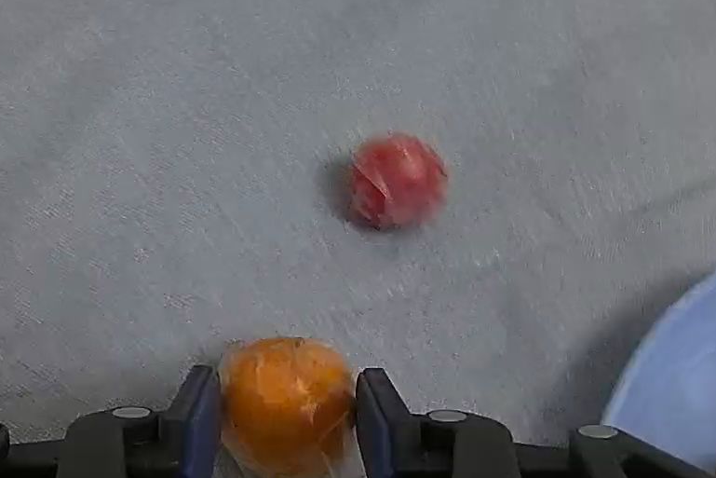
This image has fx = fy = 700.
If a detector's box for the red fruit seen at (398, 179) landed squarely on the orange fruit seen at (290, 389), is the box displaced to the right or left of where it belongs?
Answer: left
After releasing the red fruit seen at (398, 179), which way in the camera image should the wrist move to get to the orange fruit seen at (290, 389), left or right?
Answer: left
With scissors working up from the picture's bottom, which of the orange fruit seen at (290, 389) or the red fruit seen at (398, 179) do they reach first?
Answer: the orange fruit
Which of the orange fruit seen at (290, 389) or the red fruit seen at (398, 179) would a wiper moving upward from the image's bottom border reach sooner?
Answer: the orange fruit
